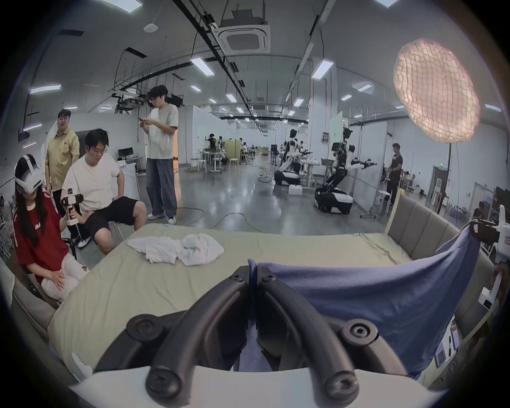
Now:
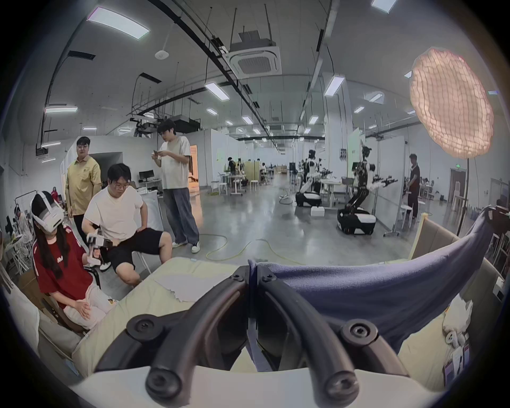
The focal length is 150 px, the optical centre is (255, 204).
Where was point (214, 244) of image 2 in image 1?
[190, 217]
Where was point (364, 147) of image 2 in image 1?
[345, 129]
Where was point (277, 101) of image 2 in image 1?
[263, 82]
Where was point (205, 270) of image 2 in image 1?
[177, 233]
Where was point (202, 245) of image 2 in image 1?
[179, 218]
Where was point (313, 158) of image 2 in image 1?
[294, 138]
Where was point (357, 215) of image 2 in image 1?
[334, 194]
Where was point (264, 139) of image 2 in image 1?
[247, 119]
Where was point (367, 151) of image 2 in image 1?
[348, 133]
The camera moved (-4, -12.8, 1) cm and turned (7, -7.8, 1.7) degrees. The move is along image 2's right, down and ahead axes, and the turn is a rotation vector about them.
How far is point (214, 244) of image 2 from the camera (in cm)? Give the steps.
Same point in image 1: (190, 217)
Lens distortion: small
Without the rotation = (190, 217) rotated by (-7, 7.8, -1.7) degrees = (213, 236)
Shift in y = 236 - 244 = -8 px, too small to triangulate
Depth ~ 217.7 cm
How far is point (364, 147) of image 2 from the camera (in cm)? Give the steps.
Same point in image 1: (345, 129)
Lens distortion: too large to triangulate
Depth ~ 199.7 cm
